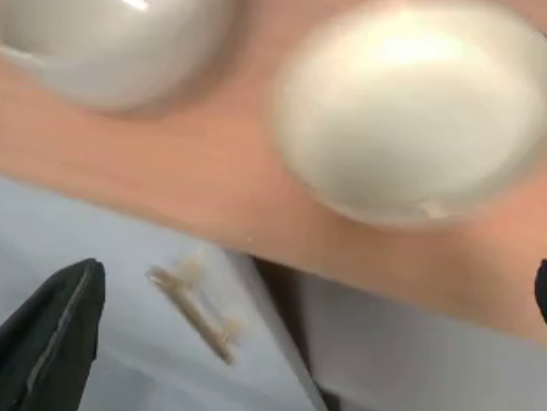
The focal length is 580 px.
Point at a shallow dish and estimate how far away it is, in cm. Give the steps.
Location: (419, 102)
Edge pixels: (319, 201), (509, 11)
Span in pixels = sqrt((509 - 319)^2 + (201 - 11)^2) = 269 px
Physical span ≈ 14.7 cm
Distance from the camera = focal length * physical span / span in pixels = 580 * 14.7 / 269 = 31.7 cm
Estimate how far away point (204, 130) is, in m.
0.362
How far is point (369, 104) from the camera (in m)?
0.331
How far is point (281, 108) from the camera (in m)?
0.333
